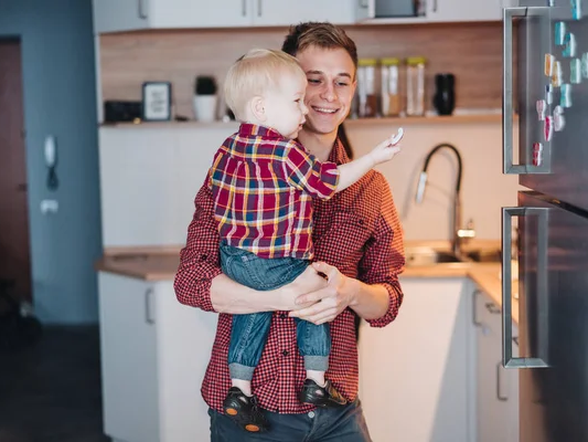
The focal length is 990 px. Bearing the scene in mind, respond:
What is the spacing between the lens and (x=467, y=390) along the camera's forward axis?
12.8 feet

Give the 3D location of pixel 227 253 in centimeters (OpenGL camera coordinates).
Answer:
(-14, -7, -203)

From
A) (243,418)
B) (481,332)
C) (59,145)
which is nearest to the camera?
(243,418)

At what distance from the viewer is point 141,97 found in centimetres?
455

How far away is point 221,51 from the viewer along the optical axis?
4.51 meters

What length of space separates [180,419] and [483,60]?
2.06 m

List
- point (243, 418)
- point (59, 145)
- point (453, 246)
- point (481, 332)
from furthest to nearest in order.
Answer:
point (59, 145), point (453, 246), point (481, 332), point (243, 418)

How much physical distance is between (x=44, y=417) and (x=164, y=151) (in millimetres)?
1545

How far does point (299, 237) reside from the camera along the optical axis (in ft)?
6.52

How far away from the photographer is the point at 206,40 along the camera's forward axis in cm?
451

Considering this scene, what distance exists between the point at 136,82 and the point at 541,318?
3068mm

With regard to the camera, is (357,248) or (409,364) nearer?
(357,248)

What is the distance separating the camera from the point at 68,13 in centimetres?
697

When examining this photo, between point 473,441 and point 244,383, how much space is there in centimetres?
213

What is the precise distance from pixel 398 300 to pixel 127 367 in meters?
2.24

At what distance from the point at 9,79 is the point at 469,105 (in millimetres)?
4057

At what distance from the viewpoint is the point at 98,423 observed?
489cm

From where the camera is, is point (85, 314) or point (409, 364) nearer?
point (409, 364)

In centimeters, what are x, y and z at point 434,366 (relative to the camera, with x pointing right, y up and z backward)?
(55, -57, -390)

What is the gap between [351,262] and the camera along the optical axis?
2.13m

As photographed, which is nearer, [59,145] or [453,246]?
[453,246]

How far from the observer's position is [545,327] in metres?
1.83

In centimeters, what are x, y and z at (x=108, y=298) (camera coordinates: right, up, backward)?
(-78, -33, -417)
